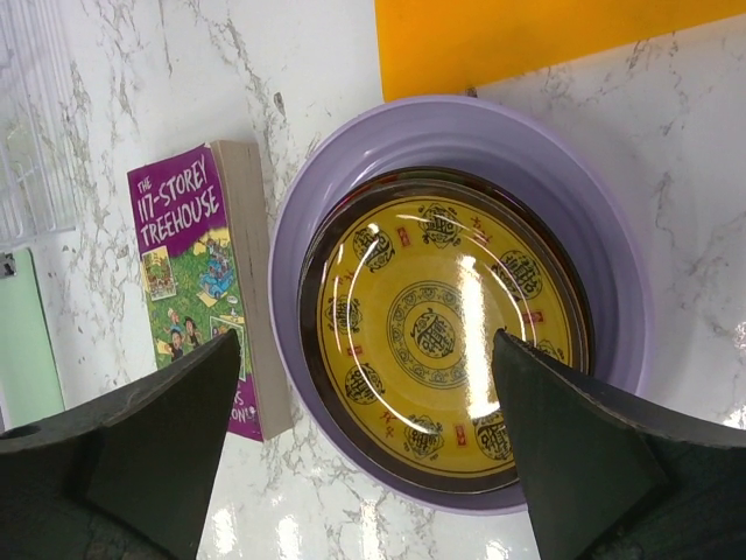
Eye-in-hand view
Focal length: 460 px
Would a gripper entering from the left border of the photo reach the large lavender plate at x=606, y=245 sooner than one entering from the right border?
no
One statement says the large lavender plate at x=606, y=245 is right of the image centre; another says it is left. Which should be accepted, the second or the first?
the first
